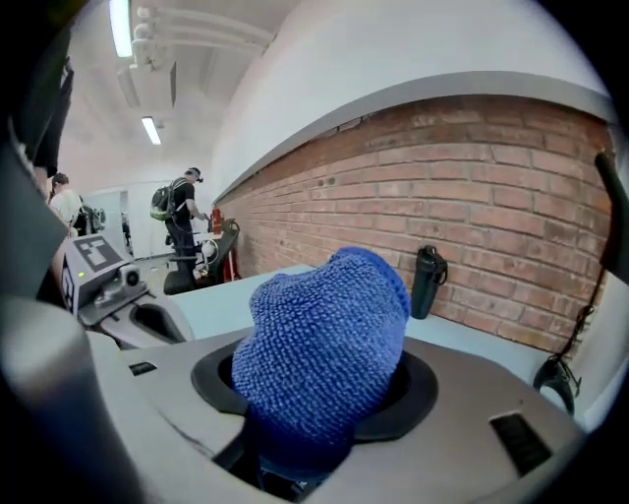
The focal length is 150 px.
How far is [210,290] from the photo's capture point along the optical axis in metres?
0.510

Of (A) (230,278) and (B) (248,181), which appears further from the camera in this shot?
(A) (230,278)

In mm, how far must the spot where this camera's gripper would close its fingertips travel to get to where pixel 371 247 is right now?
492

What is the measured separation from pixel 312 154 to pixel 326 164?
0.143m

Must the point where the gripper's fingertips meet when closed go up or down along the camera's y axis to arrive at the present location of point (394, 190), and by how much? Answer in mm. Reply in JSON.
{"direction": "up", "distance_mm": 256}

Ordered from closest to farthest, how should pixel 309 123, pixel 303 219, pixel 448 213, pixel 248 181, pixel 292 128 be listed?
1. pixel 448 213
2. pixel 309 123
3. pixel 292 128
4. pixel 303 219
5. pixel 248 181

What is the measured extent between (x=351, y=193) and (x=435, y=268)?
413mm

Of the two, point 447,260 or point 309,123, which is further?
point 309,123

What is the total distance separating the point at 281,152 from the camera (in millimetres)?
816

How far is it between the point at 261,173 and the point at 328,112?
950mm

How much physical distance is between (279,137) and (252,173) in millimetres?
727

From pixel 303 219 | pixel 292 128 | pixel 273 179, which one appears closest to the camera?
pixel 292 128

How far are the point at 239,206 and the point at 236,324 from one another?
1895 millimetres

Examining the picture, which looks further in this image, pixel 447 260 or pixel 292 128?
pixel 292 128

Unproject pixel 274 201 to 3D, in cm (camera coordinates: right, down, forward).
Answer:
(-31.2, -37.1, 106.5)

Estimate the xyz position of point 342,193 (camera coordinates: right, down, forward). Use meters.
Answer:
(0.113, -0.246, 0.610)

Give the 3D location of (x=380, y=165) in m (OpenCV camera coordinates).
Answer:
(0.231, -0.303, 0.465)

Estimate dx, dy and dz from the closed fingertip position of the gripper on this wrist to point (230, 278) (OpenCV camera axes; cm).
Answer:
(-129.8, 36.6, 195.5)

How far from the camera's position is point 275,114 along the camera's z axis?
68.2cm

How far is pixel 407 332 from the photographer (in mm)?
336

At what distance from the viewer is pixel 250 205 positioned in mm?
1497

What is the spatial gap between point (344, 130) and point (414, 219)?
483 mm

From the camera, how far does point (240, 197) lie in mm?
1779

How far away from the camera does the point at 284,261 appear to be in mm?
1054

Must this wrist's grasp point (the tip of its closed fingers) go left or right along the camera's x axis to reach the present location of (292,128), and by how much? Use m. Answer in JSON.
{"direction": "left", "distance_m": 0.108}

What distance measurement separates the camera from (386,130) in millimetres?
415

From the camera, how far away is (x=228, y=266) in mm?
2036
